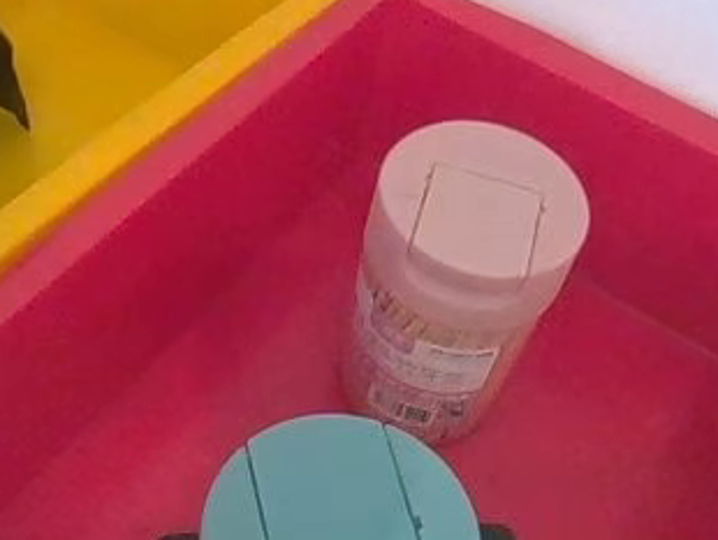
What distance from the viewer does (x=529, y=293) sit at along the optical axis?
8.18 inches

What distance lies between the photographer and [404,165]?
8.56 inches

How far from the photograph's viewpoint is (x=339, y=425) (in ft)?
0.55

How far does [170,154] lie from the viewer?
0.747 ft

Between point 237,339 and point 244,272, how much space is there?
24 millimetres

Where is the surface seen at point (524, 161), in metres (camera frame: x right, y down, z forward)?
(0.039, -0.025, 0.223)

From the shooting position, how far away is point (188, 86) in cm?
24.5

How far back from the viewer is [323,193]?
1.027 ft

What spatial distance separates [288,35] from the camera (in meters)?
0.26

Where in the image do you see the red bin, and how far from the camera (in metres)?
[712, 480], 0.268 metres

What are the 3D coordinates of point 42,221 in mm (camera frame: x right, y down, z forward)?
(-73, -11, 207)

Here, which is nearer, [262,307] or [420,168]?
[420,168]

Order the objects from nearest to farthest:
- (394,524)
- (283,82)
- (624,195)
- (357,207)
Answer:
(394,524) → (283,82) → (624,195) → (357,207)

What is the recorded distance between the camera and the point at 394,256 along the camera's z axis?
8.29 inches

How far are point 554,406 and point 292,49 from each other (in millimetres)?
130

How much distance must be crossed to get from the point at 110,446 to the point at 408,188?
0.360 ft

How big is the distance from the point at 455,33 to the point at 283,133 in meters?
0.06

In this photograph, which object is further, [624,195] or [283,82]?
[624,195]
